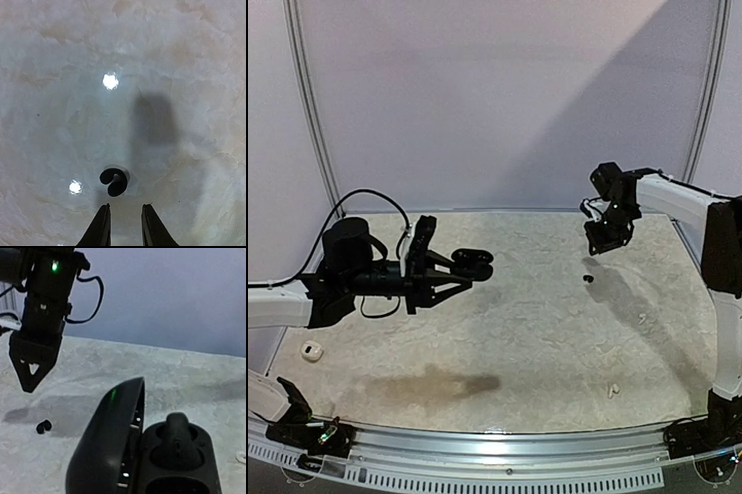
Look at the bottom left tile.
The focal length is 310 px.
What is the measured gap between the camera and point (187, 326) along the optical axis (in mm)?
763

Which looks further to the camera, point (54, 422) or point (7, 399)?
point (7, 399)

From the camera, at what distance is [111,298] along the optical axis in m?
0.785

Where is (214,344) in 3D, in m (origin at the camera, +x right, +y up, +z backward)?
(0.234, 0.070, -0.765)

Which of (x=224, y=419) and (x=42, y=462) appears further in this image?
(x=224, y=419)

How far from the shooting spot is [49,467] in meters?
0.423

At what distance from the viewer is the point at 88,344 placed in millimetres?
751

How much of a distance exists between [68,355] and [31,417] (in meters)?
0.222

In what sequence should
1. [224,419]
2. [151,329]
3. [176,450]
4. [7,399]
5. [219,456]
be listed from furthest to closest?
[151,329], [7,399], [224,419], [219,456], [176,450]

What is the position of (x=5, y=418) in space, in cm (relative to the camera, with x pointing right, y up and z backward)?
(-21.0, -8.3, -51.7)

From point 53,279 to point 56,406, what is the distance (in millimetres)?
256

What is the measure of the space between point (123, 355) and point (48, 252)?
1.288 ft

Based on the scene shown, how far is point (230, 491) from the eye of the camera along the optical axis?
0.375 metres

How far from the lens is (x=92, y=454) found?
67 millimetres

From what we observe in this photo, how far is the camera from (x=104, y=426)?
2.99 inches

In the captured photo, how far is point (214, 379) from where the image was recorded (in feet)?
2.020

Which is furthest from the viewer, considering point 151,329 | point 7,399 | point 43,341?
point 151,329

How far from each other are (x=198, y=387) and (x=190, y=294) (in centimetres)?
25.4

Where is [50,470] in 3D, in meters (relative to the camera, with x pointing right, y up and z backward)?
(-0.106, -0.141, -0.418)

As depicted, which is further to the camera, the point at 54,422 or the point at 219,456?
the point at 54,422

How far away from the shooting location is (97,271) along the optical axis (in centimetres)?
75.8

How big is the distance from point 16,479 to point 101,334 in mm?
517

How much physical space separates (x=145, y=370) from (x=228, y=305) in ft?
0.873
